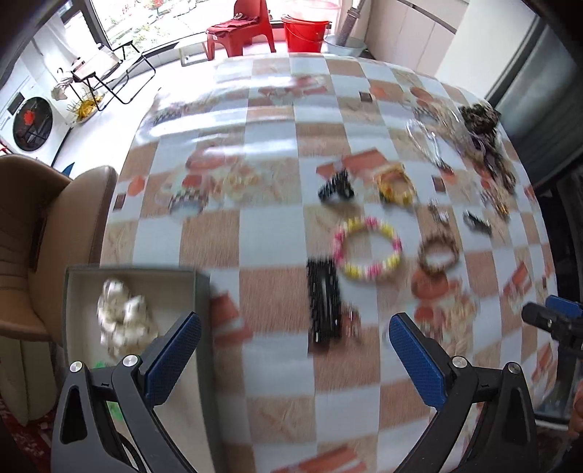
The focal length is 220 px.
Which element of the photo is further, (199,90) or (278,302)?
(199,90)

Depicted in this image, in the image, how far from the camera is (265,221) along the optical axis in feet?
0.73

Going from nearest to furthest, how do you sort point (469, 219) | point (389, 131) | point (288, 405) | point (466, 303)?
1. point (288, 405)
2. point (466, 303)
3. point (469, 219)
4. point (389, 131)

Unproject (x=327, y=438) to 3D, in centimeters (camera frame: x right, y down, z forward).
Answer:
(3.3, 19.0, 16.2)

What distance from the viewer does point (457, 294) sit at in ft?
0.67

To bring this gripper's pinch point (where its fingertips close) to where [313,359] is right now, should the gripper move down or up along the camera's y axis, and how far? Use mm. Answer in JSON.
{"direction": "down", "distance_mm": 67}

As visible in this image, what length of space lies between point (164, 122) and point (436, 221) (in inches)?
16.07

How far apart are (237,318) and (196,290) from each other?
2.01 inches

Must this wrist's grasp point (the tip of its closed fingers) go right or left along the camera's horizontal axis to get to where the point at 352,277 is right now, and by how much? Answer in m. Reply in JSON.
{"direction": "right", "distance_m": 0.057}

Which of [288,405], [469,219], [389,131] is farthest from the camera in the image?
[389,131]

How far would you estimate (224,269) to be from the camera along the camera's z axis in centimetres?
21.0

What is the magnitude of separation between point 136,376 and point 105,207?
525mm

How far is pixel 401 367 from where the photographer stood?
0.18 meters

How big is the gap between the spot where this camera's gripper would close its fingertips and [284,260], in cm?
8.6

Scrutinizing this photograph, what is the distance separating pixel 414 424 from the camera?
0.534 ft

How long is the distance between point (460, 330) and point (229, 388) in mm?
256

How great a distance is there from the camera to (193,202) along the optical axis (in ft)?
0.75

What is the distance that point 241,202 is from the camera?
0.23 m

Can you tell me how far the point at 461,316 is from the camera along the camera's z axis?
19.6 centimetres

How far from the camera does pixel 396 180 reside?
0.24 meters

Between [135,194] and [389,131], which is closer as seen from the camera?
[135,194]

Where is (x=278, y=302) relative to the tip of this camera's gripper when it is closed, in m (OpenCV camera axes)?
(-0.014, 0.015, 0.072)

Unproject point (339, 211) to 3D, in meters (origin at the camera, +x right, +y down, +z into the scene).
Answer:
(0.048, -0.039, 0.228)

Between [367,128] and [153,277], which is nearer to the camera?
[153,277]

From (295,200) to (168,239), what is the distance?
14.5 cm

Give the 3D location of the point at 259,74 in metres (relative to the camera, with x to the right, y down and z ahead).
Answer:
(-0.057, -0.288, 0.287)

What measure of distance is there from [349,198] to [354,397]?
20.4cm
